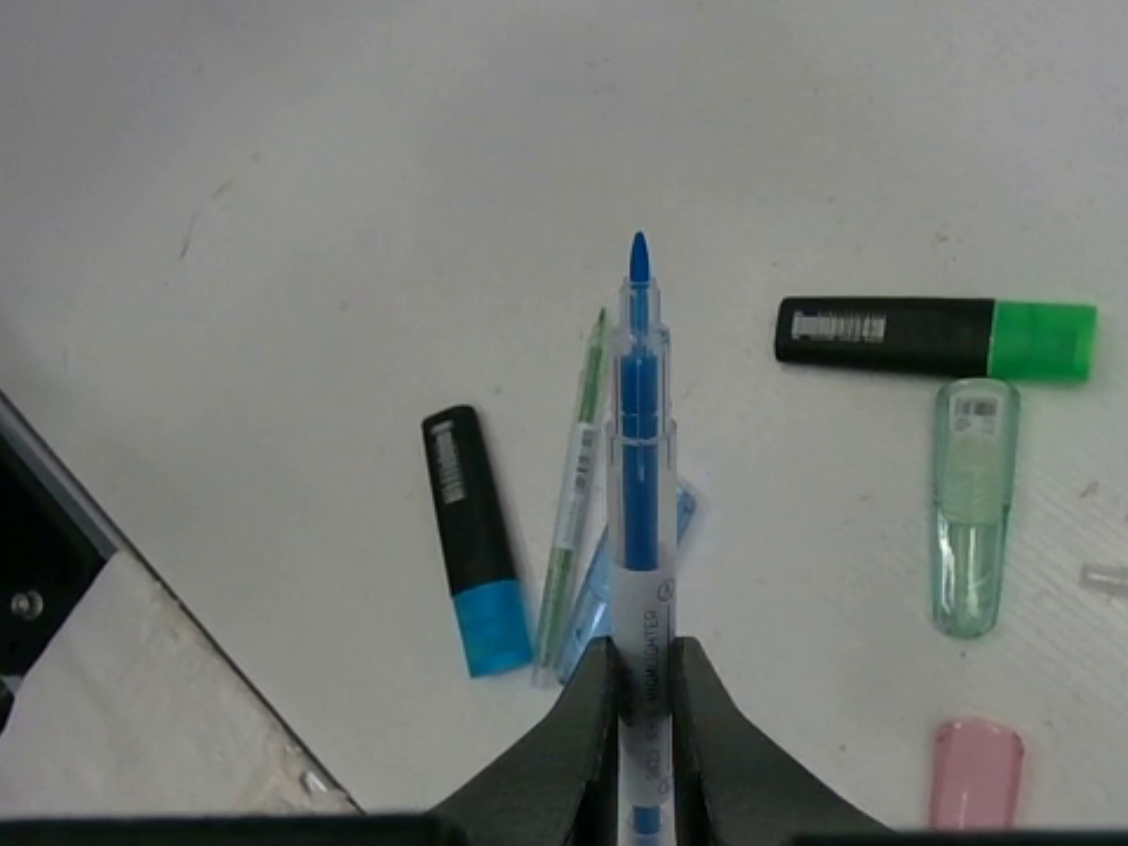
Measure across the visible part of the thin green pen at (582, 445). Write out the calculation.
True size ≈ 14.5 cm
Edges: (542, 683), (605, 310)
Apparent size = √((605 − 542)² + (683 − 310)²) = 378 px
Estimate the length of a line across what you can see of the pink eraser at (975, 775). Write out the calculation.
True size ≈ 2.7 cm
Edges: (933, 772), (1019, 779)
Apparent size = √((1019 − 933)² + (779 − 772)²) = 86 px
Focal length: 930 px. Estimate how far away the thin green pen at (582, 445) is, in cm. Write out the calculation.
Depth = focal length × true size / apparent size = 930 × 14.5 / 378 = 35.7 cm
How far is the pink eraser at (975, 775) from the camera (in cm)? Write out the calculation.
Depth = focal length × true size / apparent size = 930 × 2.7 / 86 = 29.2 cm
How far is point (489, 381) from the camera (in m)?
0.372
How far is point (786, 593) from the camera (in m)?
0.328
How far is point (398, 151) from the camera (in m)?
0.398
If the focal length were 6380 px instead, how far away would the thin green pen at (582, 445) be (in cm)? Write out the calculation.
Depth = focal length × true size / apparent size = 6380 × 14.5 / 378 = 244.7 cm
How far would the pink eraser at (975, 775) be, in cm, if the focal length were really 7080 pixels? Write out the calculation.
Depth = focal length × true size / apparent size = 7080 × 2.7 / 86 = 222.3 cm
